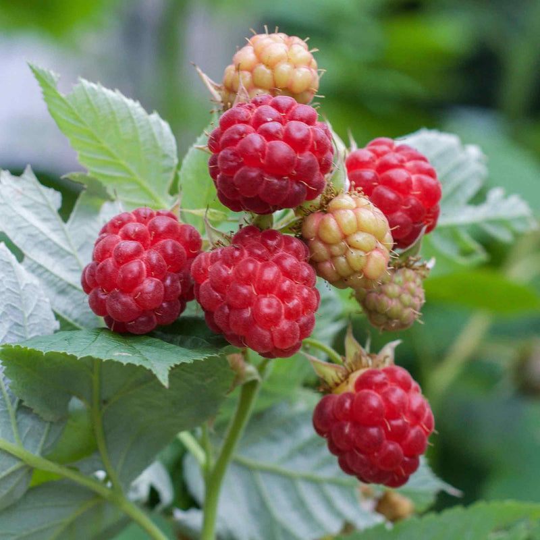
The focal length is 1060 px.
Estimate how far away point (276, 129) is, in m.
0.156
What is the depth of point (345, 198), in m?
0.163
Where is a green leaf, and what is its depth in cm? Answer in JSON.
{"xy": [115, 139], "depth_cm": 19.0}
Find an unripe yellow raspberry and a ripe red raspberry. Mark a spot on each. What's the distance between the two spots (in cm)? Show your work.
Unripe yellow raspberry: at (272, 69), depth ≈ 16.9 cm
Ripe red raspberry: at (258, 291), depth ≈ 15.6 cm
Offset across the image ≈ 3.5 cm
Depth offset = 16.9 - 15.6 = 1.3 cm
Distance = √(offset across the image² + depth offset²) = √(3.5² + 1.3²) = 3.7 cm
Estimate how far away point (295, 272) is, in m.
0.157
